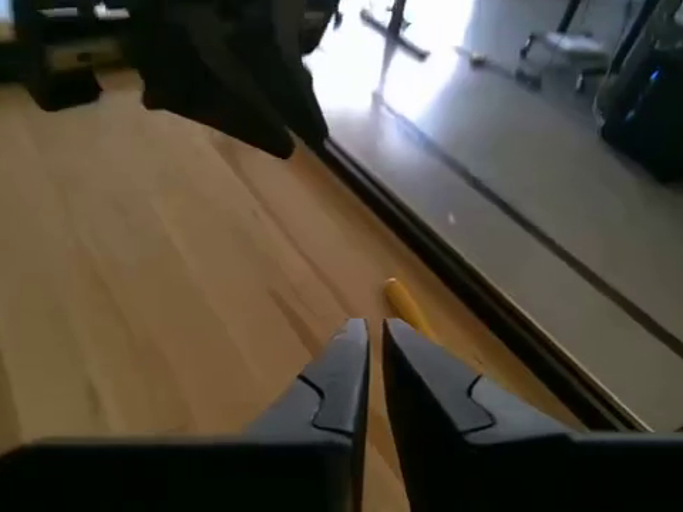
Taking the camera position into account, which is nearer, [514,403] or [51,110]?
[514,403]

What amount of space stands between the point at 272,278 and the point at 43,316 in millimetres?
174

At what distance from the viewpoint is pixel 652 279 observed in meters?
1.813

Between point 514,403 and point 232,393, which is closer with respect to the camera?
point 514,403

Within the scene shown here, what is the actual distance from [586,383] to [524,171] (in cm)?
203.4

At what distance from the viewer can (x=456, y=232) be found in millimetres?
1819

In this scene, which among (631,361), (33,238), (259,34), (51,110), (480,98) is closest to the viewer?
(51,110)

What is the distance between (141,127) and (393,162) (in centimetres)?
164.6

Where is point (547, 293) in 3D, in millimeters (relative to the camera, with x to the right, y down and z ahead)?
(744, 137, 1672)

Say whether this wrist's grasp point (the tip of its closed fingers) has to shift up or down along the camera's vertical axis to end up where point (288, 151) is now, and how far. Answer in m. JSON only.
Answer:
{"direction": "up", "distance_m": 0.070}

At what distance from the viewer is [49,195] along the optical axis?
426 millimetres

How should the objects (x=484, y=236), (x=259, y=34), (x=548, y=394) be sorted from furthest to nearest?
(x=484, y=236) → (x=548, y=394) → (x=259, y=34)

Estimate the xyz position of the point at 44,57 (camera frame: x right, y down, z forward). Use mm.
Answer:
(-116, -77, 175)

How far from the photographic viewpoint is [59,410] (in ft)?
0.938

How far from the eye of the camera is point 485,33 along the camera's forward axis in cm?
280.7

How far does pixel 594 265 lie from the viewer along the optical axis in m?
1.817

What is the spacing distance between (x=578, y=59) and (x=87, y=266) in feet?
9.469

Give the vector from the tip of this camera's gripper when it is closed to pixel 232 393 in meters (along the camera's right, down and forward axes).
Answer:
(-0.083, 0.075, 0.202)

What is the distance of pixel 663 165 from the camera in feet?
6.873

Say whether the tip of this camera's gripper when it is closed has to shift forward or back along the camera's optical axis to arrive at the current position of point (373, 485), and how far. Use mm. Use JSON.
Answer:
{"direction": "forward", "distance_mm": 172}

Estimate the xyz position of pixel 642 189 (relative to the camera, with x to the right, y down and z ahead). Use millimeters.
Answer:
(1456, -320, 2233)

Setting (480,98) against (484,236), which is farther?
(480,98)

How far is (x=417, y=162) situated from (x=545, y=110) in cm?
107.8

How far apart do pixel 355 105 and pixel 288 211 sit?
6.923 feet

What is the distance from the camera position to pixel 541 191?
209.7cm

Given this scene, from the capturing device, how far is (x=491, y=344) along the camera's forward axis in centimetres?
37.0

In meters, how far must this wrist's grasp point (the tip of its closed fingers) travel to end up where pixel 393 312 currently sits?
0.276
